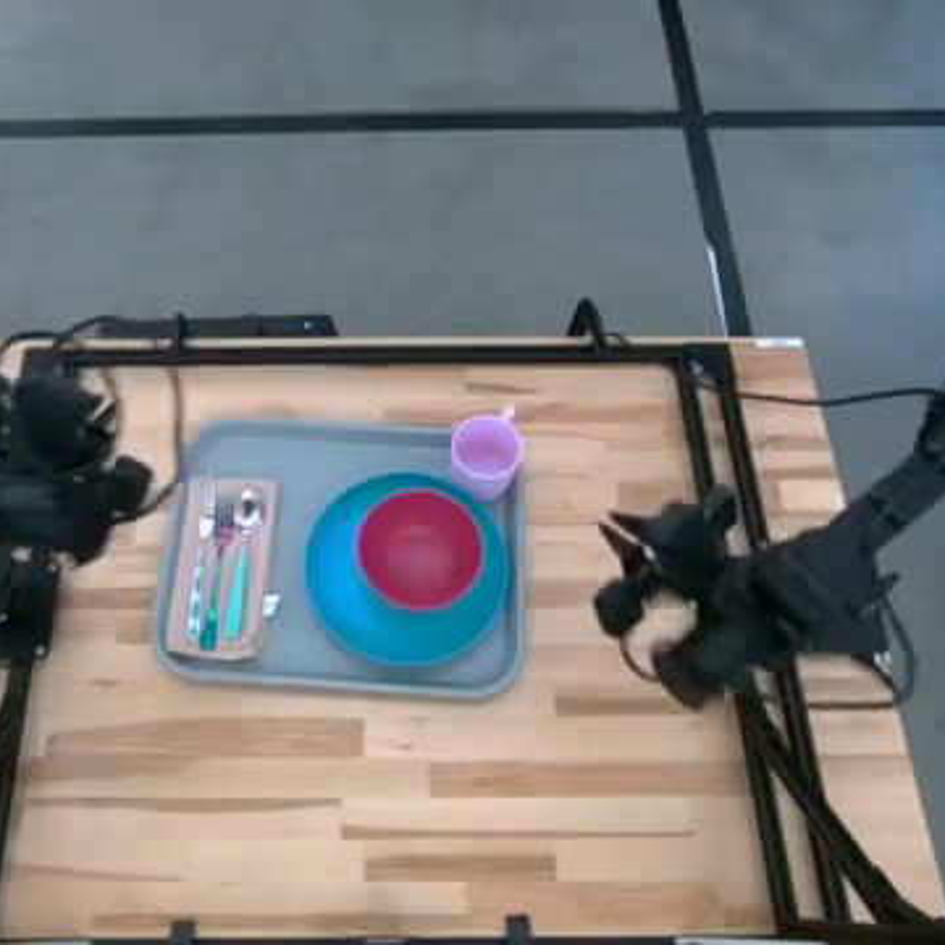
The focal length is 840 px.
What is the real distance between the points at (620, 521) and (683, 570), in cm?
12.2
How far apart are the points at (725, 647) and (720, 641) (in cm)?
0.6
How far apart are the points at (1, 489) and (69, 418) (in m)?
0.086
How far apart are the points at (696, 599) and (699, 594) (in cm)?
1.2
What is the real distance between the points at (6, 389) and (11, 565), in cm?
32.4
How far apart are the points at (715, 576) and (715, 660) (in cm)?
10.0
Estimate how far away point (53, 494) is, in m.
0.599
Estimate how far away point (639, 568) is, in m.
0.822
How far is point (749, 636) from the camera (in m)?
0.708
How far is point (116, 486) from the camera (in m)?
0.721
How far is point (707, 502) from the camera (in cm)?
82.2
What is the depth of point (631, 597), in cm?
79.3
